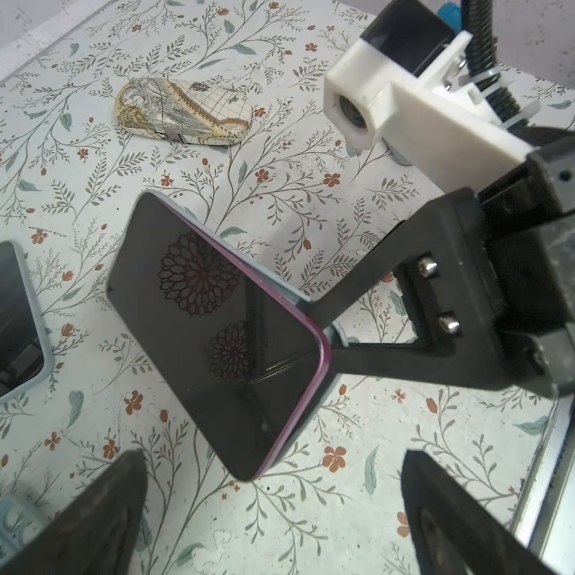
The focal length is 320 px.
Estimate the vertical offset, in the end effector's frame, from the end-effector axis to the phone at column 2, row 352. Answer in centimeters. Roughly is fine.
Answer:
Down 9 cm.
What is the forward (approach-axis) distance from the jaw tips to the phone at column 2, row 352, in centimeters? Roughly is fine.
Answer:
Around 16 cm.
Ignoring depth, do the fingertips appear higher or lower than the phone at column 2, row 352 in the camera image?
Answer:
Lower.
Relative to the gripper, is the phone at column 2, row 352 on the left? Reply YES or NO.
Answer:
YES.
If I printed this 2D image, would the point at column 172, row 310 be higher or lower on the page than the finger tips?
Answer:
Higher.
